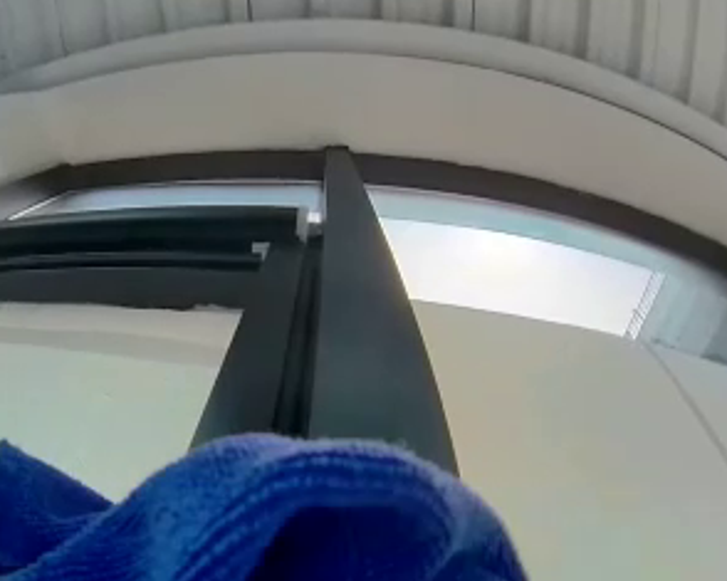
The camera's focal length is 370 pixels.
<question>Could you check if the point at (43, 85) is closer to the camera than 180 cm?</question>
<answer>yes</answer>
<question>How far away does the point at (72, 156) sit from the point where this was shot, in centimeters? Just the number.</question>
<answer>108.7</answer>
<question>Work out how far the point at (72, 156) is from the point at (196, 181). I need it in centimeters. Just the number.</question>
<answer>47.7</answer>
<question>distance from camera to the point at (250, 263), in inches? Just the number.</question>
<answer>14.1</answer>
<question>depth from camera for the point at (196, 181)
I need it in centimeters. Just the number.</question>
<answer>119.6</answer>
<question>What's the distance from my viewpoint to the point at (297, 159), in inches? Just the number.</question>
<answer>47.3</answer>
